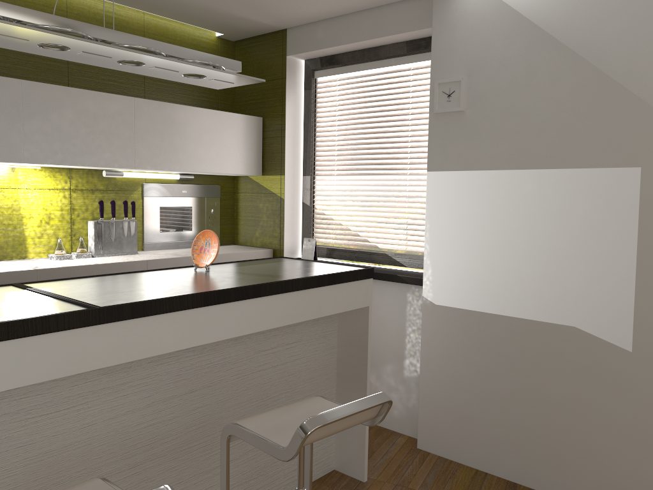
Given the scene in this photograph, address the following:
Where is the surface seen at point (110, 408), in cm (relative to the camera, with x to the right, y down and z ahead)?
(-78, 59, 205)

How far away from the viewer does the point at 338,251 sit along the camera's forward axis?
404 cm

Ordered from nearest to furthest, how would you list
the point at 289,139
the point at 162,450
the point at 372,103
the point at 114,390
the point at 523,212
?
the point at 114,390
the point at 162,450
the point at 523,212
the point at 289,139
the point at 372,103

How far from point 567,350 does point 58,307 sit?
2287 millimetres

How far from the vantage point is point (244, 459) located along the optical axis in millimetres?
2580

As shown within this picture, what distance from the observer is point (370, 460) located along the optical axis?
3217mm

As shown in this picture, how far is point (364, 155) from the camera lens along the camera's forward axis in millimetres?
12622

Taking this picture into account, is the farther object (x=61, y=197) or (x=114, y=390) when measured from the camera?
(x=61, y=197)

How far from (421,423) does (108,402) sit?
6.39ft

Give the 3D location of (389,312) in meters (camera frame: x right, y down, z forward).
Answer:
(0.40, 0.43, 3.60)

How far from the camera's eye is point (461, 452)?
319cm

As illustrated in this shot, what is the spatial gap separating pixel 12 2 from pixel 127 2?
64 centimetres

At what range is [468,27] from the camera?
3.03 meters

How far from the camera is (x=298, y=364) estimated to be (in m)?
2.81

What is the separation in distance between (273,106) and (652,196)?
2602mm

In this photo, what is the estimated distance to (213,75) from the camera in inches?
92.9

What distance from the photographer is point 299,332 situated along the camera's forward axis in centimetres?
280

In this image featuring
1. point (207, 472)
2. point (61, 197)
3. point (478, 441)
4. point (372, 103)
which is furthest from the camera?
point (372, 103)

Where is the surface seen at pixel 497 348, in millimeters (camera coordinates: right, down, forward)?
(911, 553, 3020)

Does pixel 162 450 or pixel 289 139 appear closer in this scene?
pixel 162 450

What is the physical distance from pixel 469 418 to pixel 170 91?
2912mm

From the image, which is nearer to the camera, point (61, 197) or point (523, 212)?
point (523, 212)

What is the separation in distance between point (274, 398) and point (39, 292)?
1.18 meters
